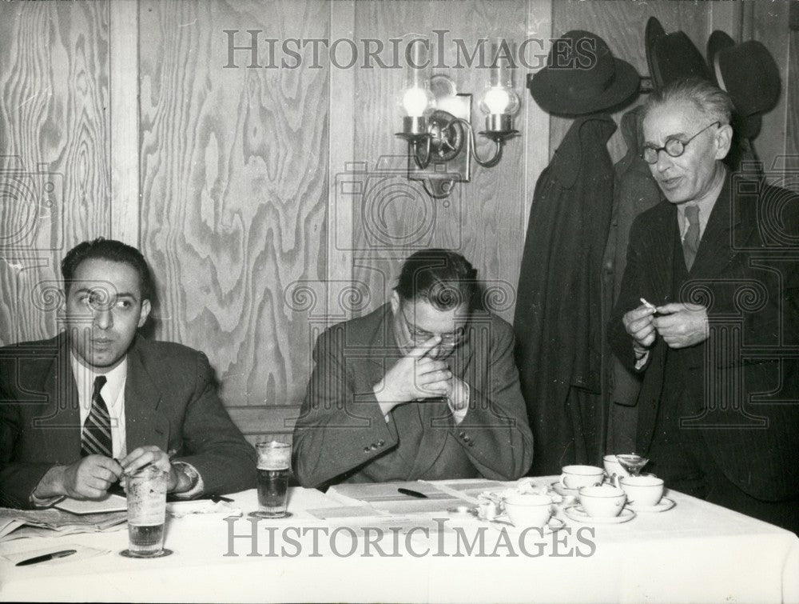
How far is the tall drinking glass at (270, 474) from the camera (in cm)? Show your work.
Edges: (274, 440), (272, 518)
True size ≈ 16.7 cm
Size in pixels = √((274 - 272)² + (518 - 440)²) = 78 px
Focal length ≈ 880 px
Distance from the camera = focal length × true size / size in pixels = 880 × 16.7 / 78 = 188.4 cm
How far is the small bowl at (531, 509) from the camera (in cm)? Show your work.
Edges: (504, 508), (553, 508)
True size ≈ 10.0 cm
Size in pixels = 553 - 504 = 49 px
Distance from the camera = focal length × true size / size in pixels = 880 × 10.0 / 49 = 179.6 cm
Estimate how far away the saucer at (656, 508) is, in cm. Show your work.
Edges: (630, 509), (674, 501)
True size ≈ 10.4 cm
Size in pixels = √((674 - 630)² + (509 - 501)²) = 45 px
Distance from the camera = focal length × true size / size in pixels = 880 × 10.4 / 45 = 203.4 cm
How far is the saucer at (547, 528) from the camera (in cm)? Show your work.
Edges: (489, 522), (566, 523)
True size ≈ 15.8 cm
Size in pixels = √((566 - 489)² + (523 - 522)²) = 77 px
Distance from the camera = focal length × true size / size in pixels = 880 × 15.8 / 77 = 180.6 cm
